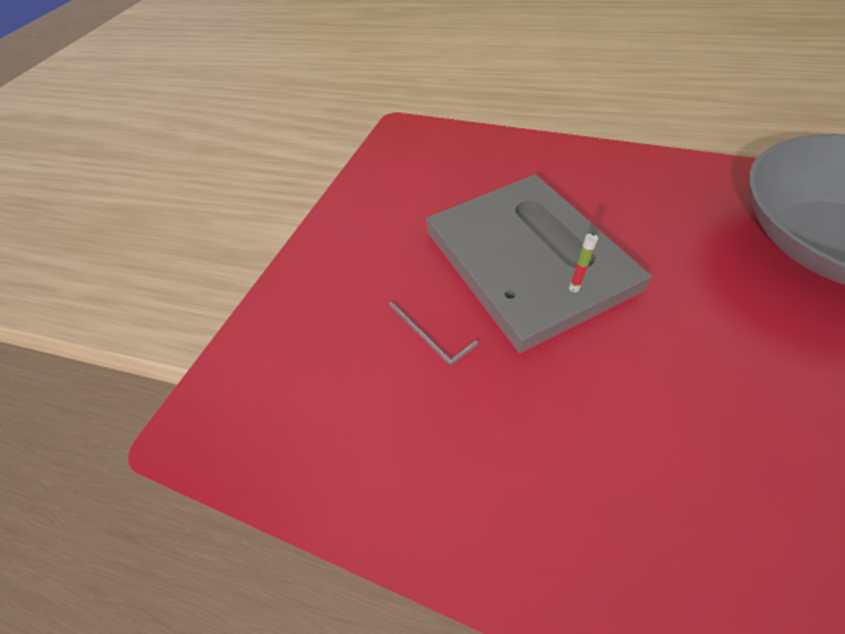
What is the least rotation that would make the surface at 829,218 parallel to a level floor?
0°.
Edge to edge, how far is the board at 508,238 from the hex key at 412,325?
1.8 cm.
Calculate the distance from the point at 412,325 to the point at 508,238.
9.0 cm.
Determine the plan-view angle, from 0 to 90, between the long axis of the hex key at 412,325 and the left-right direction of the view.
51°.
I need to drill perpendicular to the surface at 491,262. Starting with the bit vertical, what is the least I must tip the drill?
0°.
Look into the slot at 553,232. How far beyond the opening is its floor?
0.7 cm.
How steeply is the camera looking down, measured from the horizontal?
54°.
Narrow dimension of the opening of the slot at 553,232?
2.1 cm.
